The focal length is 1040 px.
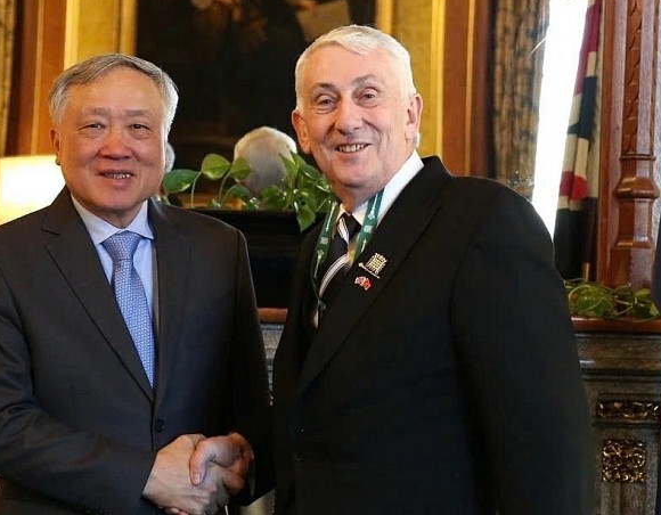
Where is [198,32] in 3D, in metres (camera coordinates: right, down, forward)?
(-0.42, -0.72, 3.34)

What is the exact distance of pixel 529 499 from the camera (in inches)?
62.0

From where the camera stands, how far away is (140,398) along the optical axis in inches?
71.2

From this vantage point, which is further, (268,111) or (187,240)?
(268,111)

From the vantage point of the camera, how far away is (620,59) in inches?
118

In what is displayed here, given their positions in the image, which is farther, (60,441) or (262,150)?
(262,150)

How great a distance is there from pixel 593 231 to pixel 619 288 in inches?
10.3

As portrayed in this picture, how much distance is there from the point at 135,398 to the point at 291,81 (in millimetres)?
1703

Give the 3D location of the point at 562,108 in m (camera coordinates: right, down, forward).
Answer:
(0.68, -0.44, 3.11)

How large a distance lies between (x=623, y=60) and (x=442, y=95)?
53 centimetres

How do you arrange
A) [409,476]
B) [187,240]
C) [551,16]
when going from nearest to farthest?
[409,476] → [187,240] → [551,16]

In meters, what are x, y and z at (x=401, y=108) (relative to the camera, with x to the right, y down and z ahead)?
(0.12, -0.26, 1.81)

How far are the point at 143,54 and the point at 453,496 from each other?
2.12 meters

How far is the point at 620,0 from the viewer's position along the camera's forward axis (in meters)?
3.00

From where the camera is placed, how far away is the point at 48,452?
5.52 ft

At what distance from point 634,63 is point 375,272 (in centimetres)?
158

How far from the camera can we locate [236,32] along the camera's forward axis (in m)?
3.34

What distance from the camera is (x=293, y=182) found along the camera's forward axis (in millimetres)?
2991

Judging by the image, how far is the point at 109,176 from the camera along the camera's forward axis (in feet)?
6.19

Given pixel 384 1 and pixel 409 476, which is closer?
pixel 409 476

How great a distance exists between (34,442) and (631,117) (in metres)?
1.95

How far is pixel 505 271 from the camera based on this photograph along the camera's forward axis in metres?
1.61

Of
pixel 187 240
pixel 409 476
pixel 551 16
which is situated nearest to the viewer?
pixel 409 476
